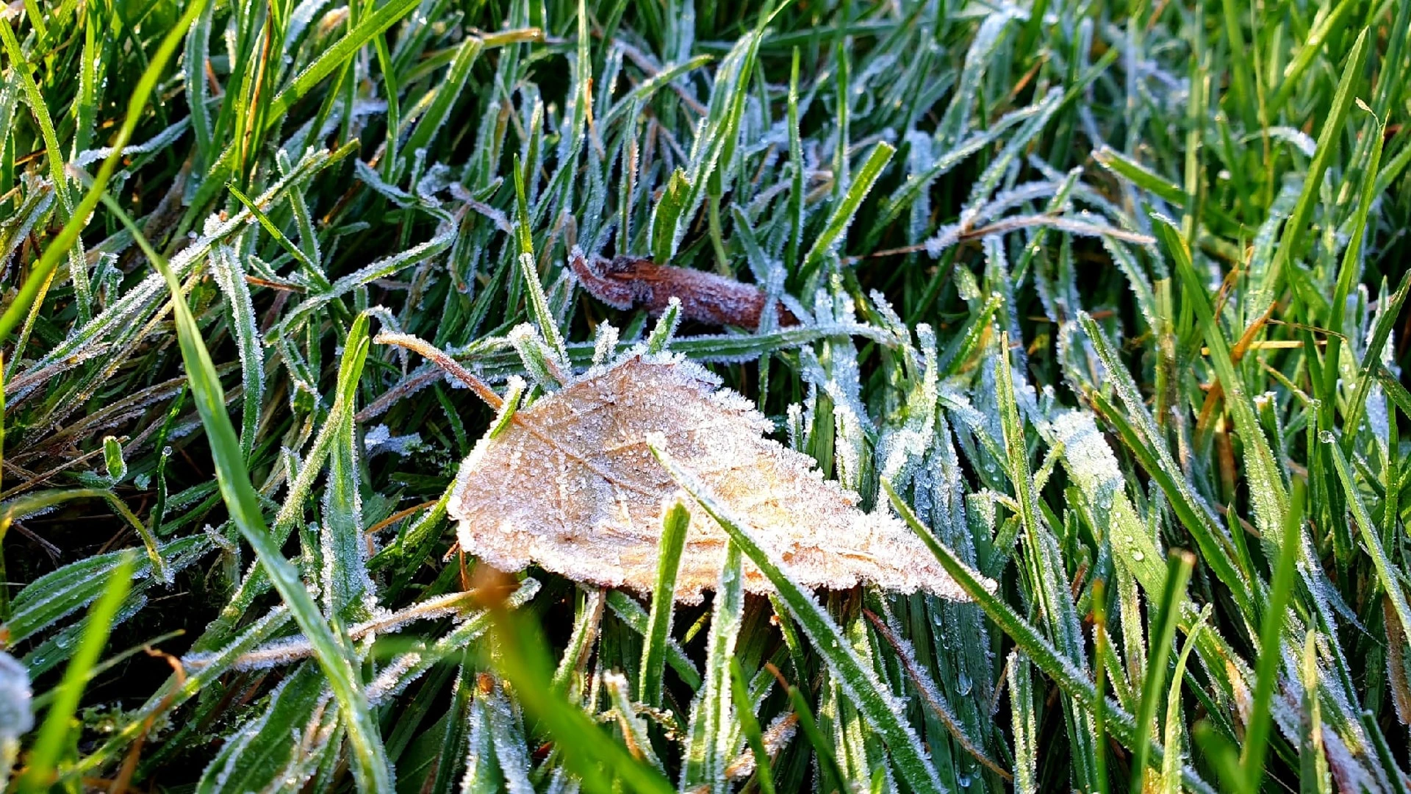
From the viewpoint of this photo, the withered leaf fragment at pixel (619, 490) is 15 centimetres away.
